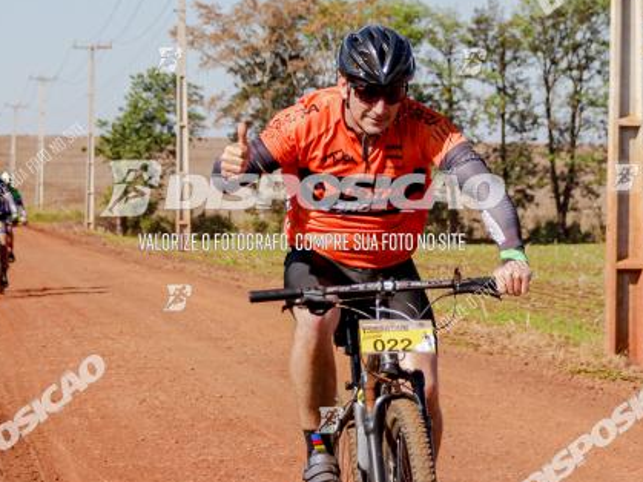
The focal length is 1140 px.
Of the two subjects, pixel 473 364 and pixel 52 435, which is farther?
pixel 473 364

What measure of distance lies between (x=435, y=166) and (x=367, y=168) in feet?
0.99

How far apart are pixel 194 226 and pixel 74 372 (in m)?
50.3

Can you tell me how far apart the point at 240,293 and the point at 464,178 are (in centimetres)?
1689

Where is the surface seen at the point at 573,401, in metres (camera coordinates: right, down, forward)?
(2.40, 1.53, 10.85)

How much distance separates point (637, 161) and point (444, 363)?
3.10 meters

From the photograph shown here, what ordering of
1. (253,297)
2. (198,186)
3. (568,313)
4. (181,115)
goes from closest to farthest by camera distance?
(253,297) < (568,313) < (181,115) < (198,186)

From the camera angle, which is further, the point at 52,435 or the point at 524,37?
the point at 524,37

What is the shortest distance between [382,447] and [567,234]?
60.7 metres

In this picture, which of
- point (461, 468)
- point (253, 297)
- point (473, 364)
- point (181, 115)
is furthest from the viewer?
point (181, 115)

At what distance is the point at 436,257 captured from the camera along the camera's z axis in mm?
38802

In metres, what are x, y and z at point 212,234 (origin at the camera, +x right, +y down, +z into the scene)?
(-4.84, -0.31, 50.41)

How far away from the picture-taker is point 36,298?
19.6 m

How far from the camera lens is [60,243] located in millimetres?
39690

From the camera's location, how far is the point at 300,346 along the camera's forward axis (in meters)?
5.01

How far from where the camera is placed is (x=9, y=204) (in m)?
18.7

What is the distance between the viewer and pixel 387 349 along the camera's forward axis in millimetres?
4459

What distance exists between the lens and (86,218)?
6616 cm

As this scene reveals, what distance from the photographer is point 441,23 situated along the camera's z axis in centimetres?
6322

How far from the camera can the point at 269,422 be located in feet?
31.8

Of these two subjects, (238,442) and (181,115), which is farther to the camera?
(181,115)

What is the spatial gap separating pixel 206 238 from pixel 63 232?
8.94 m

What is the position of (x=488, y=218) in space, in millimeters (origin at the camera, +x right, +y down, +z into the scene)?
(710, -95, 4828)
